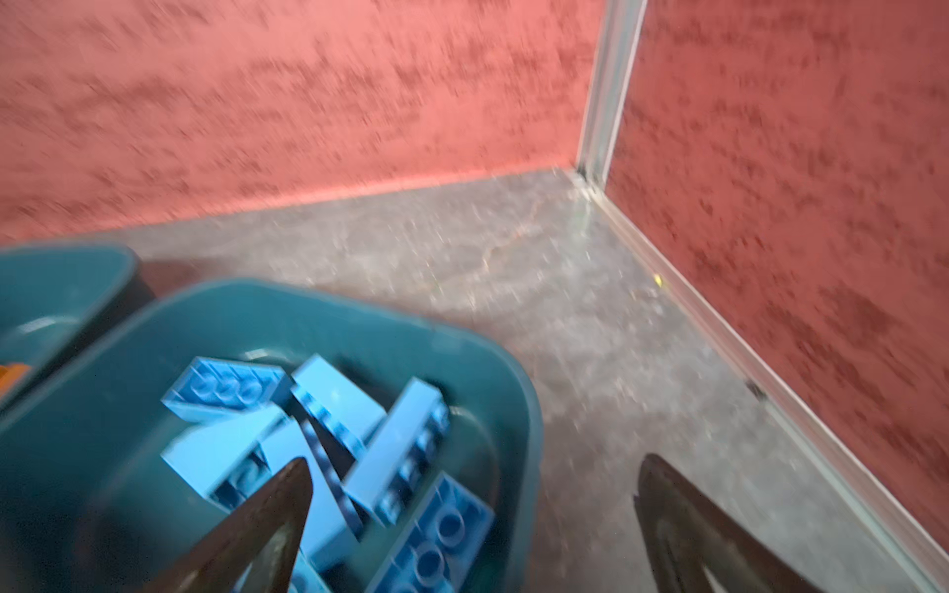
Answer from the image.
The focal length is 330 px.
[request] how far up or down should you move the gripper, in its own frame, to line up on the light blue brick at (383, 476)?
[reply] The gripper's vertical error to the light blue brick at (383, 476), expressed in its own frame, is 2.6 inches down.
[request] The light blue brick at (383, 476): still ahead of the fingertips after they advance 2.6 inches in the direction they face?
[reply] no
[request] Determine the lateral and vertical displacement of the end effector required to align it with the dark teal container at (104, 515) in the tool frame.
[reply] Just 7.7 inches to the left and 3.8 inches down.
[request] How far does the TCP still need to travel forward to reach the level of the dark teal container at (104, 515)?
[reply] Approx. 1.9 inches.
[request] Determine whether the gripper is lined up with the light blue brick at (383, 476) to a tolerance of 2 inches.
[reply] no
